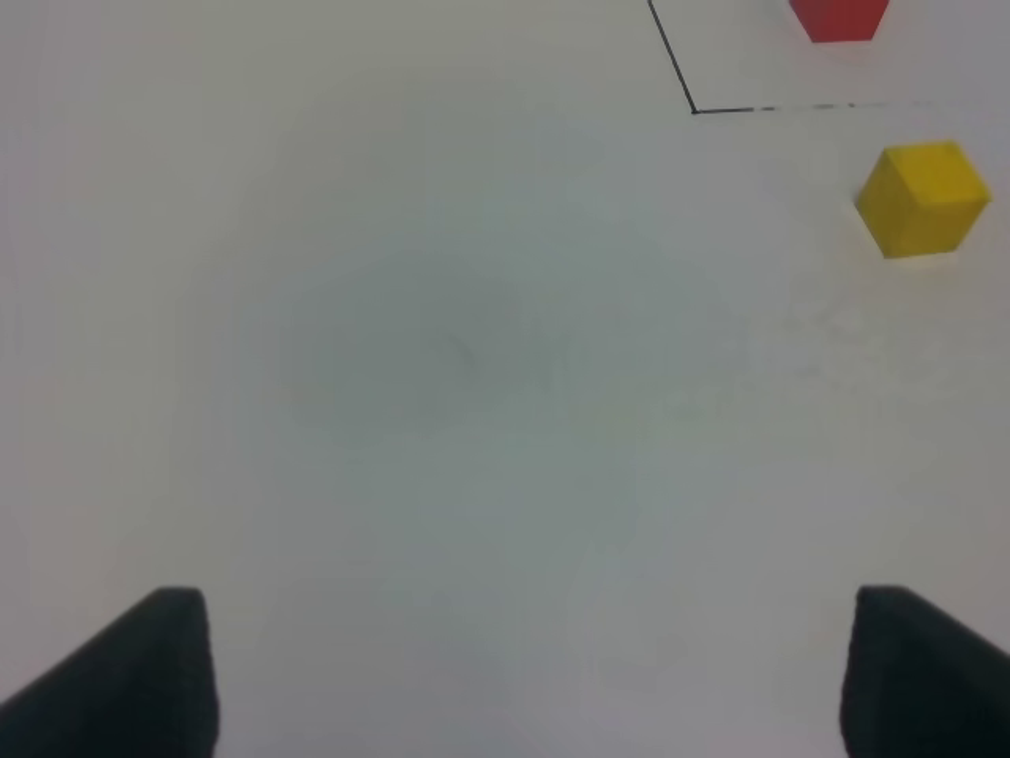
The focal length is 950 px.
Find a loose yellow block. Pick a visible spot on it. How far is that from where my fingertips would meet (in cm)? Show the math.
Where the fingertips would meet: pixel (539, 618), depth ≈ 12.4 cm
Loose yellow block: pixel (922, 198), depth ≈ 43.1 cm
Forward = object depth − fingertip depth = 43.1 − 12.4 = 30.7 cm
Right of the fingertips ≈ 17.9 cm
Down from the fingertips ≈ -11.3 cm
Distance = √(forward² + right² + down²) = √(30.7² + 17.9² + (-11.3)²) = 37.3 cm
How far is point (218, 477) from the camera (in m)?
0.357
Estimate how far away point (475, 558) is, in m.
0.345
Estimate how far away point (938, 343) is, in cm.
42.7
